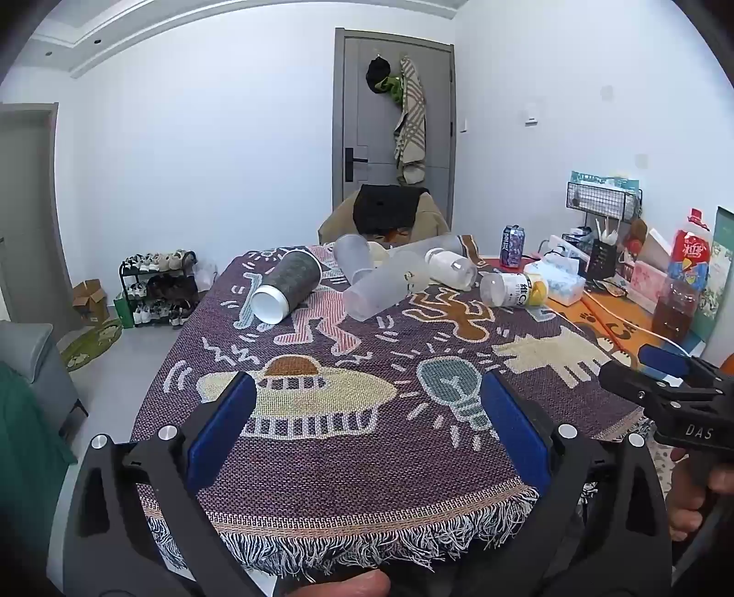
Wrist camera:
If the purple can seen at column 513, row 237 were mistakenly moved to exactly where the dark paper cup seen at column 294, row 278 is, would it shift to the right or left?
left

To put a marker next to the purple can seen at column 513, row 237 on the side nearest the dark paper cup seen at column 294, row 278, should it go on the right or left of the purple can seen at column 513, row 237 in the photo?
left

